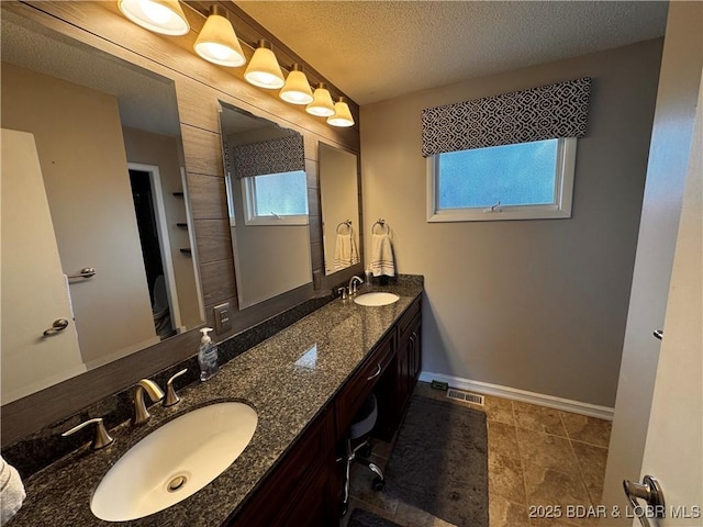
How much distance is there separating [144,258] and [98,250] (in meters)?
0.13

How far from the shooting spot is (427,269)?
233 centimetres

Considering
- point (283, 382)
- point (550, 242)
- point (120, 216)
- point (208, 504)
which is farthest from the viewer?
point (550, 242)

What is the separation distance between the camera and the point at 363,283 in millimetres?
2510

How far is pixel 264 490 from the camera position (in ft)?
2.32

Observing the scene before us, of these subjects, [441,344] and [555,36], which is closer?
[555,36]

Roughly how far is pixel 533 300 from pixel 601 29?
1.60 m

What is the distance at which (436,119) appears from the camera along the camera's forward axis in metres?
2.06

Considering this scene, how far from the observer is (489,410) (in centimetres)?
210

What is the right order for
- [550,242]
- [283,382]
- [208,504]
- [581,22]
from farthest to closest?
[550,242] → [581,22] → [283,382] → [208,504]

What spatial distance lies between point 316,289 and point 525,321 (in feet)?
5.15

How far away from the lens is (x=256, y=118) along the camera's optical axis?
4.58 ft

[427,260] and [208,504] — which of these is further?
[427,260]

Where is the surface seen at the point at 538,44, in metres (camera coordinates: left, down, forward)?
(-1.05, -1.23, 1.57)

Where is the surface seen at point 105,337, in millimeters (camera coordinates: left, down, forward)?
(768, 232, 871)

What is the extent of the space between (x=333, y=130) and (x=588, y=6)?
145 centimetres

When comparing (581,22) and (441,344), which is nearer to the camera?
(581,22)

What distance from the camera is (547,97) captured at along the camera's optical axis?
1.75 meters

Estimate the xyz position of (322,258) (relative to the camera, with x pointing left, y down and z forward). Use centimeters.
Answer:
(21, -4, 199)

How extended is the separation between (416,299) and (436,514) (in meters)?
1.25

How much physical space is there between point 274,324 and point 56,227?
37.6 inches

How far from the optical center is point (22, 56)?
688mm

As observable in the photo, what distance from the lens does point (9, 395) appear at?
68cm
